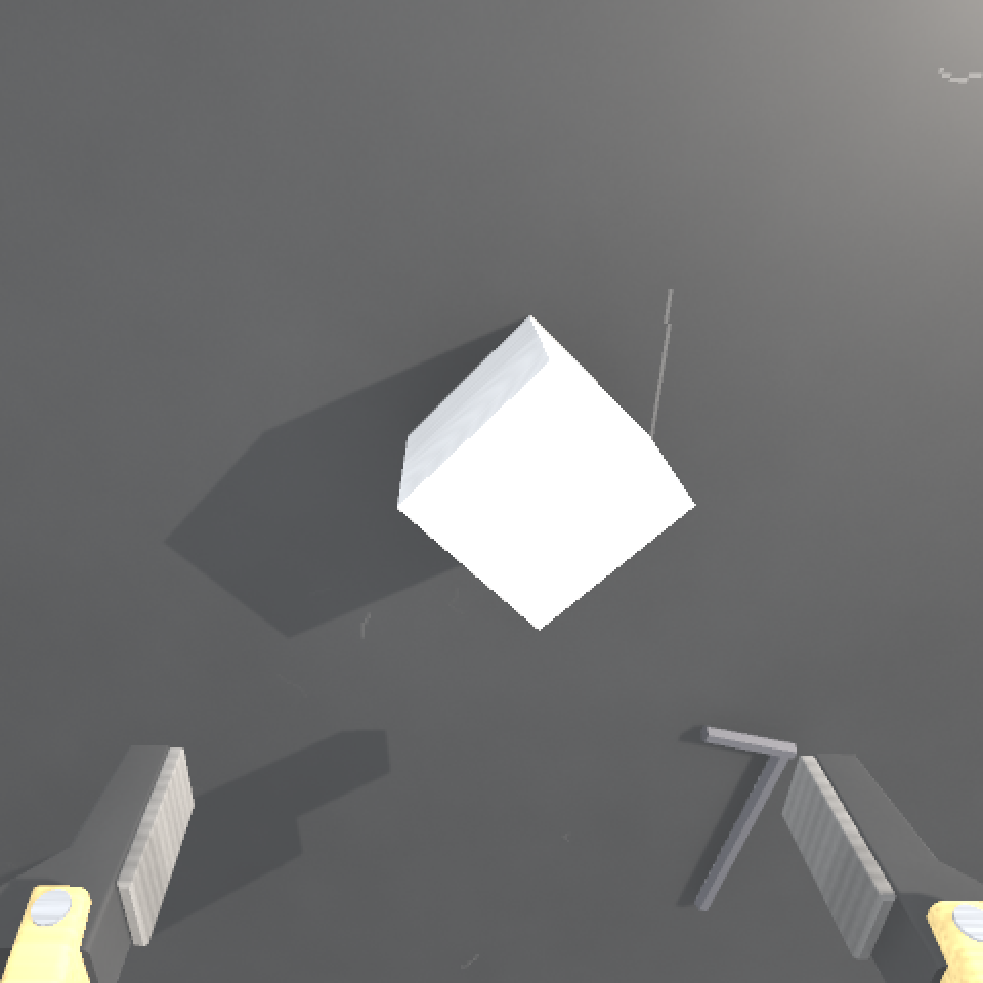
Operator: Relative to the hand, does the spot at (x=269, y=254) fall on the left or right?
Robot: left
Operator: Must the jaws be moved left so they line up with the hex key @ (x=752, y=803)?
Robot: nope
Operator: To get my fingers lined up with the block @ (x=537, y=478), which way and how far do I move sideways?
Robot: 0.007 m to the right
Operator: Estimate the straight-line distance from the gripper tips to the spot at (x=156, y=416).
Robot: 0.093 m
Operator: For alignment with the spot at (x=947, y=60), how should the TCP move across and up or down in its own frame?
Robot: 0.072 m to the right and 0.101 m up
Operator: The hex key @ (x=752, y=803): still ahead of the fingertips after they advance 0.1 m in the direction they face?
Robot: nope
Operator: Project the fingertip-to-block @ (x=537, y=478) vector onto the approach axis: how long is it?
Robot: 0.020 m
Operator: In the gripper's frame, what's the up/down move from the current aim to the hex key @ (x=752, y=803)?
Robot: 0.055 m down
